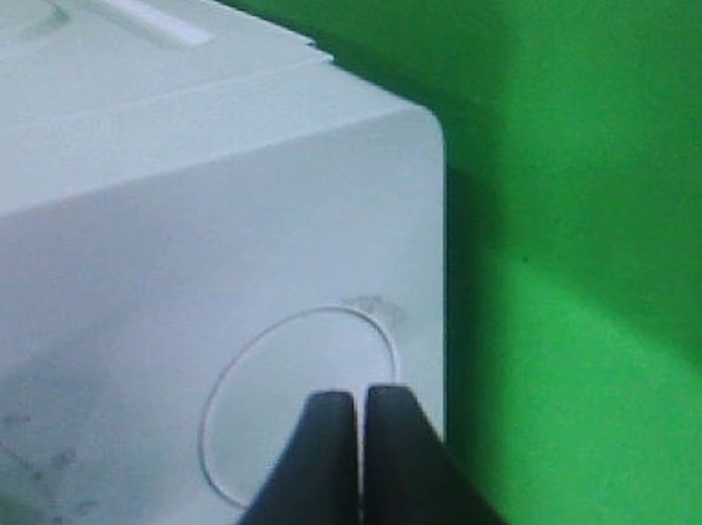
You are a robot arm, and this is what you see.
Tell me the distance from the viewpoint to the round button @ (x=268, y=398). Answer in a sentence. Answer: It's roughly 131 millimeters from the lens.
What depth would a depth sensor at the camera report for the surface at (x=117, y=141)? Tell me briefly. Answer: Somewhere near 123 millimeters.
Straight-line distance, the round button @ (x=268, y=398) to the surface at (x=518, y=93)? Tell me briefly. Answer: Close to 58 millimeters.
Work out how far the surface at (x=591, y=296) is from the camera's viewpoint. Tell me briefly. Answer: Roughly 136 millimeters.
how far between the surface at (x=117, y=141) and the surface at (x=620, y=247)
Tell me briefly. Answer: Around 71 millimeters, point to point.
